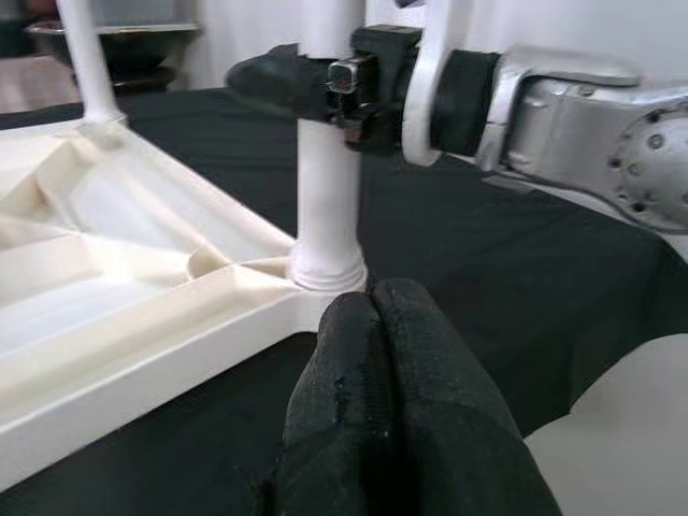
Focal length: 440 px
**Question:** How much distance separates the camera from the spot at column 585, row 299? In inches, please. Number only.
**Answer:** 13.0

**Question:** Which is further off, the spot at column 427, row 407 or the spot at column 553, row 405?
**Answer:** spot at column 553, row 405

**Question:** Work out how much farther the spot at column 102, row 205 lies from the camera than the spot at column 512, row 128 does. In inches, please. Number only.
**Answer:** 8.2

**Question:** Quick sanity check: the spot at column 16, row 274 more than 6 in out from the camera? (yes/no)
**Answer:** Yes

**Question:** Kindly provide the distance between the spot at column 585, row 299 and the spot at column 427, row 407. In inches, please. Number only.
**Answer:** 12.5

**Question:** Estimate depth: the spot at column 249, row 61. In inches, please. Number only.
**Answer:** 8.1

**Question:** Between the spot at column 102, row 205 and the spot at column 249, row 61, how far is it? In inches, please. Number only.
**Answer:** 10.3

